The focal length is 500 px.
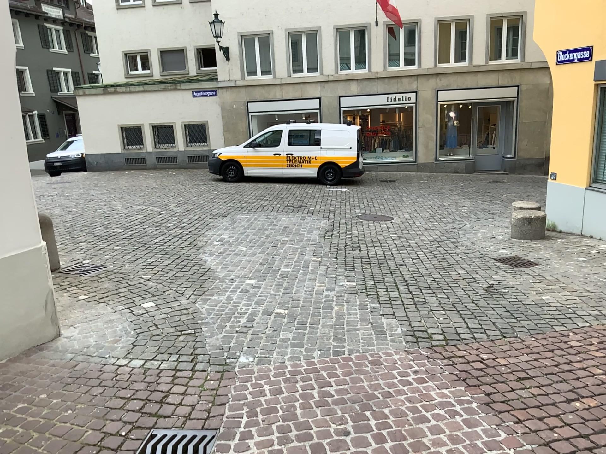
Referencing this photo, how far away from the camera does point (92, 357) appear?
3588mm

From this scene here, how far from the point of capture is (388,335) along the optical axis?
4008 mm

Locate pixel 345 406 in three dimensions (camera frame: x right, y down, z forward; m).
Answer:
(0.28, 1.05, 2.94)

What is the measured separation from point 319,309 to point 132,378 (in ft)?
5.91

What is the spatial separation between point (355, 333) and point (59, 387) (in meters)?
2.16

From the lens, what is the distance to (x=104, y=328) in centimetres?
407

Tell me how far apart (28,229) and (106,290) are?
1382 mm

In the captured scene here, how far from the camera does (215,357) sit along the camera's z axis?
11.9 ft

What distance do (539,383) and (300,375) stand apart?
1.53 meters

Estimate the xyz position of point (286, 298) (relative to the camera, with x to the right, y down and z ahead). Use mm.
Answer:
(-109, 678, 4824)

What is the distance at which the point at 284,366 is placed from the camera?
350 cm

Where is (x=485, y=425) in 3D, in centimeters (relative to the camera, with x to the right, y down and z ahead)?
(102, 108, 273)

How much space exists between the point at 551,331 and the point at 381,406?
1.96 metres

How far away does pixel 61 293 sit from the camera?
191 inches

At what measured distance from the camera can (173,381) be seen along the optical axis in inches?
129

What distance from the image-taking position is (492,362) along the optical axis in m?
3.53

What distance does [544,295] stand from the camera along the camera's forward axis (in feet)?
16.1
